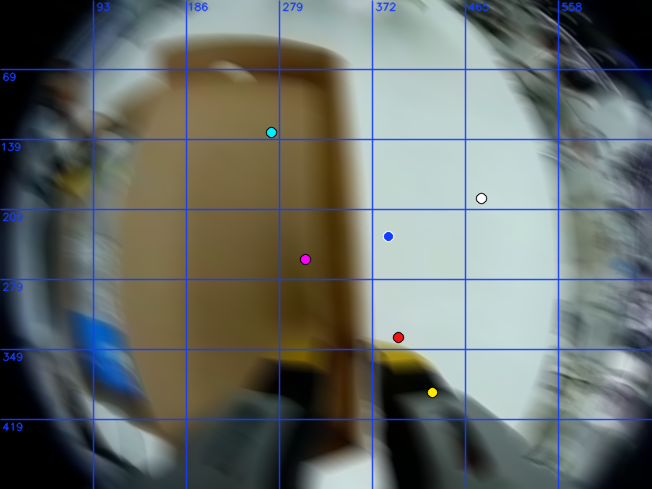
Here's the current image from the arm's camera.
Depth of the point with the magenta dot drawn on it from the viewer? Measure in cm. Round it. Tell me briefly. About 14cm from the camera.
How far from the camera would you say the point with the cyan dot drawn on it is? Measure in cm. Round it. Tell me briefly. It's about 14cm away.
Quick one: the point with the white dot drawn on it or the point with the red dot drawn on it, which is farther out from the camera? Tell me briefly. The point with the white dot drawn on it.
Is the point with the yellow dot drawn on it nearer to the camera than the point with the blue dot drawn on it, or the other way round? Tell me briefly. The point with the yellow dot drawn on it is closer to the camera.
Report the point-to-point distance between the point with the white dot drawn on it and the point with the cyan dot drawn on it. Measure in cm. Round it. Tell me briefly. ~25cm
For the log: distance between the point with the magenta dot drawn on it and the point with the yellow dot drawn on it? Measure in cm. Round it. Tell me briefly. Best guess: 11cm.
